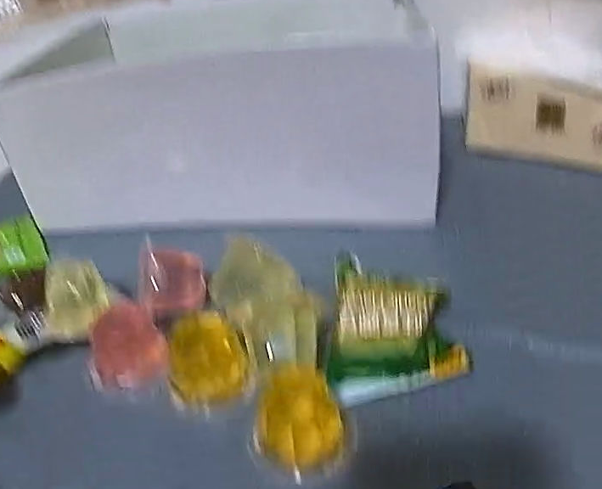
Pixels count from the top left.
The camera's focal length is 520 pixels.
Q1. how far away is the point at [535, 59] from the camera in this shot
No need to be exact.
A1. Maybe 35 cm.

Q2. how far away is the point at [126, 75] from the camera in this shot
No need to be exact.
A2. Maybe 28 cm.

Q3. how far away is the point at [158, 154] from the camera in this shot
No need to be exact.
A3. Maybe 31 cm.

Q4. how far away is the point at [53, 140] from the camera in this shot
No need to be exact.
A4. Maybe 31 cm.

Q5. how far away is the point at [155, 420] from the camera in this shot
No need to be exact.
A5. Maybe 22 cm.

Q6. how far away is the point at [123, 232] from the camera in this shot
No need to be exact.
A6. Maybe 35 cm.

